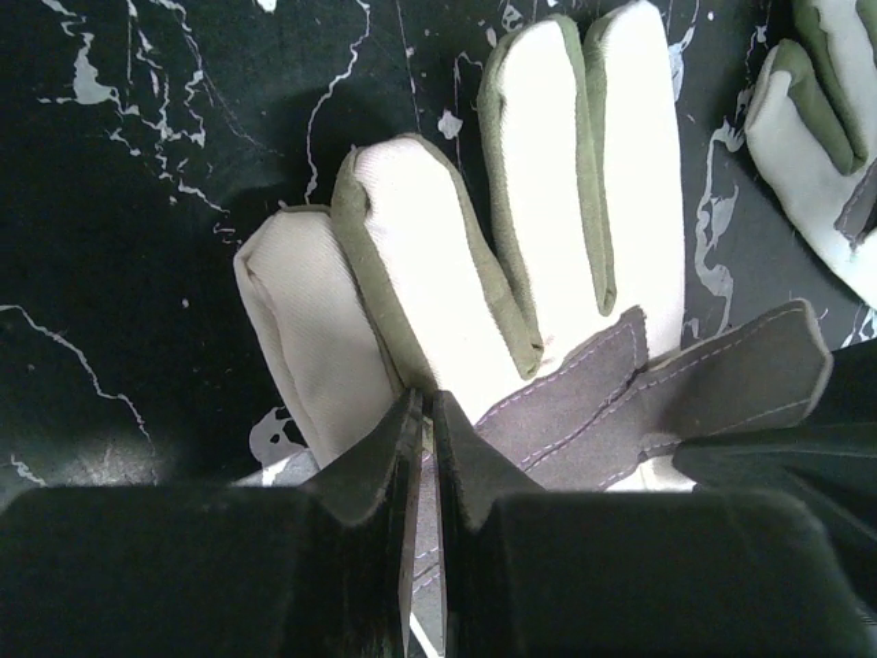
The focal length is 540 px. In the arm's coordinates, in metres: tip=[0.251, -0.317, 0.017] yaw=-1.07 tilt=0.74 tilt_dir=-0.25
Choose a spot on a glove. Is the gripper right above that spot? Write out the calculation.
Glove: pixel (376, 295)
Spot straight below the gripper: (413, 392)
Offset right in the picture ≈ -0.017 m
Offset up in the picture ≈ 0.034 m
Picture right, in the arm's axes = (cos(yaw), sin(yaw)) = (cos(-1.07), sin(-1.07)) = (0.480, -0.877)
Picture up, in the arm's axes = (-sin(yaw), cos(yaw)) = (0.877, 0.480)
Move = offset right × picture right + offset up × picture up = -0.017 × (0.480, -0.877) + 0.034 × (0.877, 0.480) = (0.022, 0.031) m
New position = tip + move = (0.251, -0.317) + (0.022, 0.031) = (0.273, -0.286) m
Length of the move = √(0.022² + 0.031²) = 0.038 m
Lined up (within 0.02 m)? 0.038 ≥ 0.02, so no
